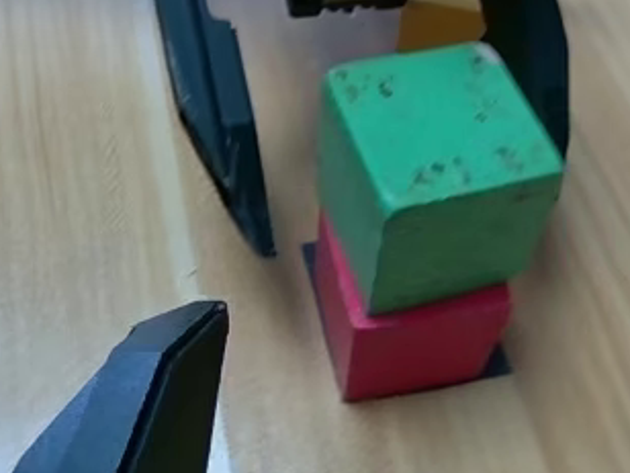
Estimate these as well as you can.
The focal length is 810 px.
As far as I can tell, the red block @ (410, 332) is 19.2 cm from the camera.
Taking depth into account, the red block @ (410, 332) and the yellow block @ (442, 21) are 11.7 cm apart.
Edge to edge, the green block @ (442, 175) spans 5.6 cm.
Looking at the yellow block @ (442, 21) and the green block @ (442, 175), the camera sits closer to the green block.
